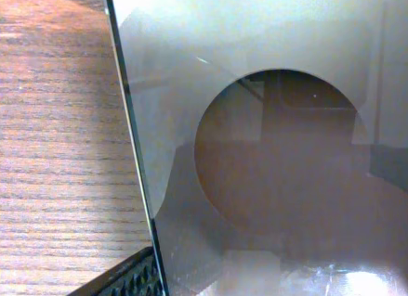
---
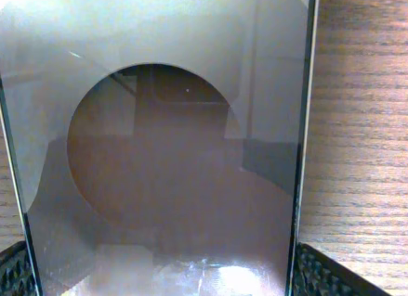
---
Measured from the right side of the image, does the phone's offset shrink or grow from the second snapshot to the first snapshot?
shrink
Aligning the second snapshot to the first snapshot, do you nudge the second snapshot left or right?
right
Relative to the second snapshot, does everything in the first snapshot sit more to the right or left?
right
